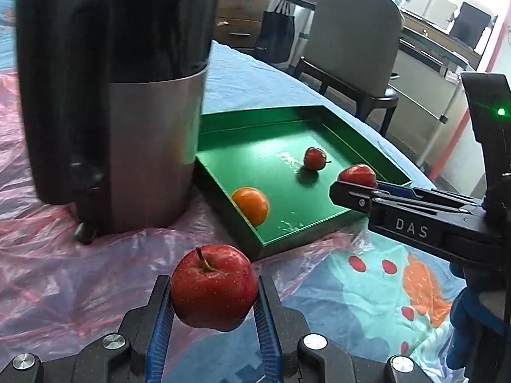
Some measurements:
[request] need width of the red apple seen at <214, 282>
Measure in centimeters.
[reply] 3.1
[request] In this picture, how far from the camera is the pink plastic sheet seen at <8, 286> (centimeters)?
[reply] 21.2
